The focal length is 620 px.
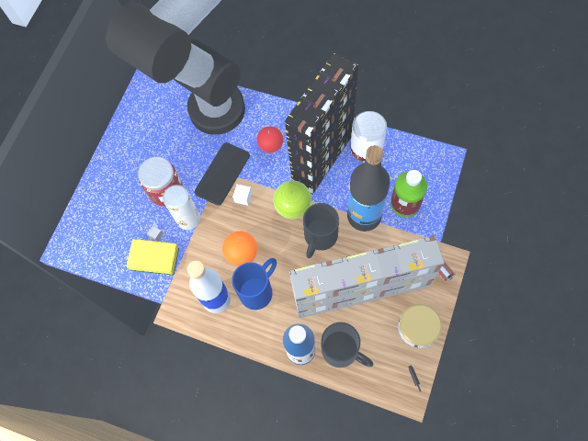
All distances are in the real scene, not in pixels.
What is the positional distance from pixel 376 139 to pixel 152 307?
1.178 meters

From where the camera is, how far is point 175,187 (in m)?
1.266

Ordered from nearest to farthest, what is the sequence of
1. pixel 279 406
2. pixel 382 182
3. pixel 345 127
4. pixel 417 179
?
pixel 382 182, pixel 417 179, pixel 345 127, pixel 279 406

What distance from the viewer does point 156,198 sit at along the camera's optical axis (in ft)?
4.443

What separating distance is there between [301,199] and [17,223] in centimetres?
57.8

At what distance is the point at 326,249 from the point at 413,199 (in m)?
0.217

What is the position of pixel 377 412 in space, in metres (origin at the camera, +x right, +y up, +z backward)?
(0.274, -0.635, -2.042)

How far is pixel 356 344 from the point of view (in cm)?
125.2

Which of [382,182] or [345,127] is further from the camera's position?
[345,127]

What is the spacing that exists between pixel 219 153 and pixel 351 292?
0.474m

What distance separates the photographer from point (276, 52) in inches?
101.02

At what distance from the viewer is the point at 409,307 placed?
125.8 cm

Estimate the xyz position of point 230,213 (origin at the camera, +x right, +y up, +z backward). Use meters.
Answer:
(-0.143, 0.015, -1.385)

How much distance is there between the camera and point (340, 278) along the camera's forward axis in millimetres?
1141

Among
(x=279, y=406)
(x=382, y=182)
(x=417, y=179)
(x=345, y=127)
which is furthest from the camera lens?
(x=279, y=406)

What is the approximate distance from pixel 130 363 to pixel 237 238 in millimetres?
1062

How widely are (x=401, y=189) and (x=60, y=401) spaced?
1477mm

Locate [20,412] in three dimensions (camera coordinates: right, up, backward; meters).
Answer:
(-0.619, -0.436, -1.403)

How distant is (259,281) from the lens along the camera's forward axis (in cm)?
132.2

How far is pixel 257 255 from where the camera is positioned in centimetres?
134.7

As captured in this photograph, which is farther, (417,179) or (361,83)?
(361,83)

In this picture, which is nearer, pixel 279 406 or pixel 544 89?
pixel 279 406

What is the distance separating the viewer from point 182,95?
1.502 metres
